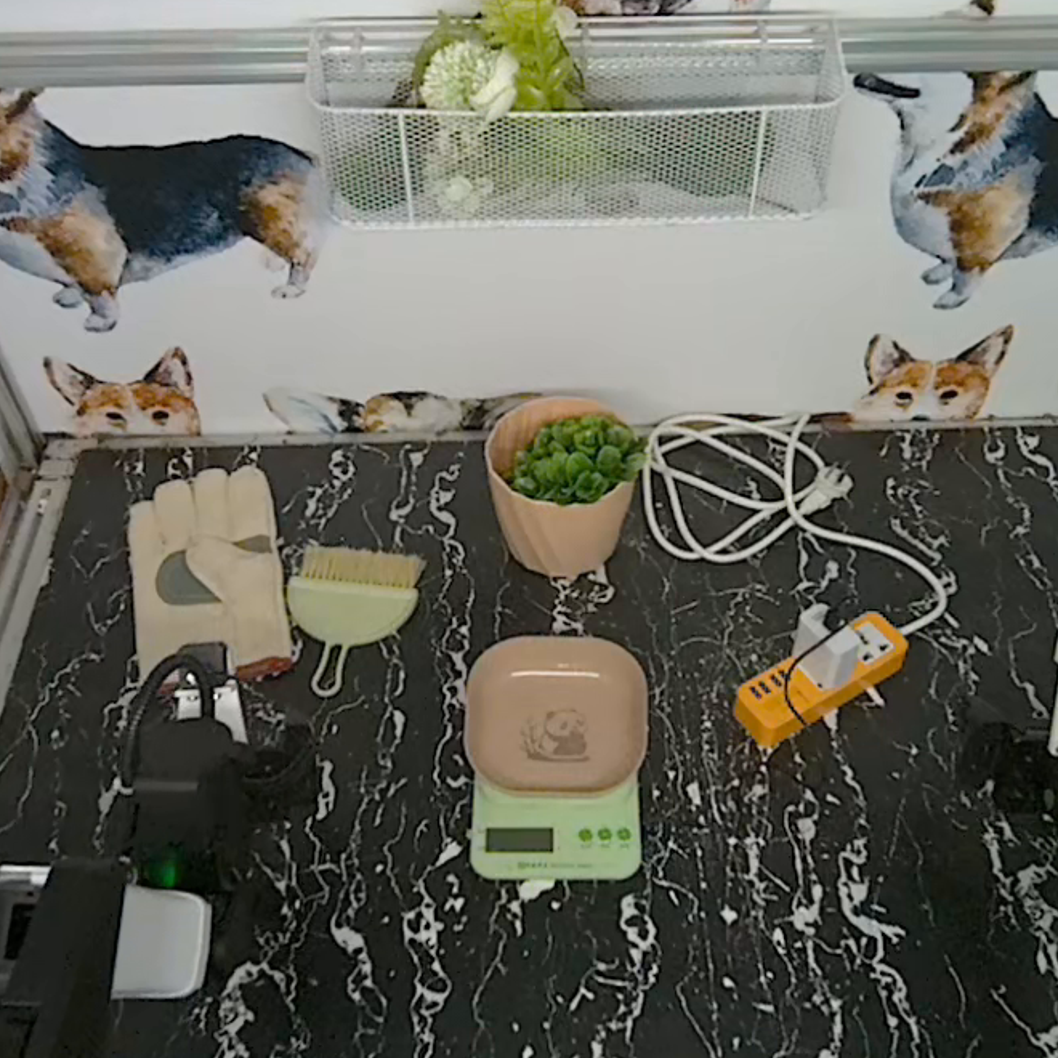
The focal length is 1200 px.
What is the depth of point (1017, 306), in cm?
116.7
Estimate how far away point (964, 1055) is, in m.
0.85
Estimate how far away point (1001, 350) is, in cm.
122.4
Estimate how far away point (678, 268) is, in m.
1.14
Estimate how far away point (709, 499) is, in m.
1.16
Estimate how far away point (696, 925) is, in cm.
91.3
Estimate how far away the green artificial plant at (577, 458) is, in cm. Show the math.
Edges: (519, 487), (635, 429)
Actual size ≈ 11.4 cm
Apparent size = sqrt((635 - 519)^2 + (487 - 429)^2) = 130 px
Depth = focal length * actual size / apparent size = 1200 * 11.4 / 130 = 105.2 cm
